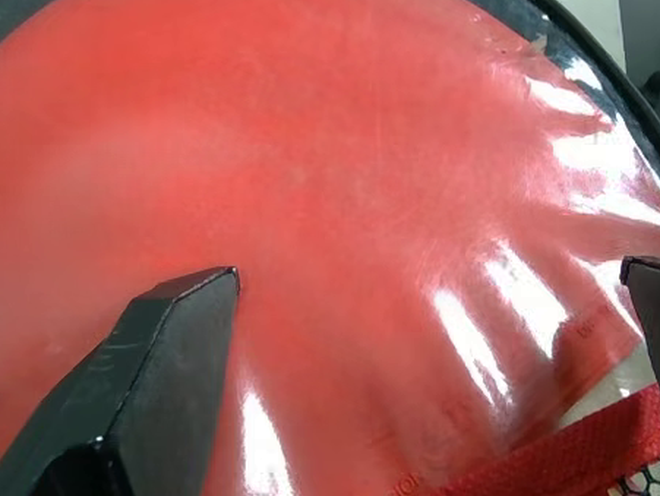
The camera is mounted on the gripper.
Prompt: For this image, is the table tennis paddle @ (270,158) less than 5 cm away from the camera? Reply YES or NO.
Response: NO

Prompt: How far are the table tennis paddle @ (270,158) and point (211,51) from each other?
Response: roughly 3.0 cm

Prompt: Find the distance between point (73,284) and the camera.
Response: I'd say 10.2 cm.

